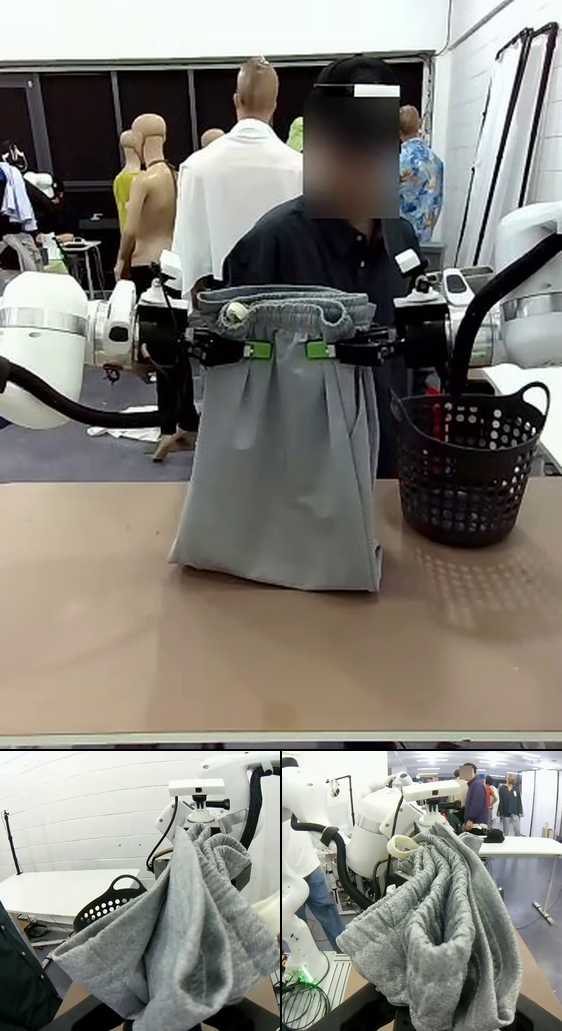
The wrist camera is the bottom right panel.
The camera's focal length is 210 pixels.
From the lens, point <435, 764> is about 4.80 metres away.
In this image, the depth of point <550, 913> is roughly 2.14 metres.
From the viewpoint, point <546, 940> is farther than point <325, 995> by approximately 1.11 metres.
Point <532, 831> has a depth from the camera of 4.62 metres.
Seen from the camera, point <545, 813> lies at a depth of 4.09 metres.
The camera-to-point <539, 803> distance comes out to 4.19 metres.
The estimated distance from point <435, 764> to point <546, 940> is 4.91 metres.
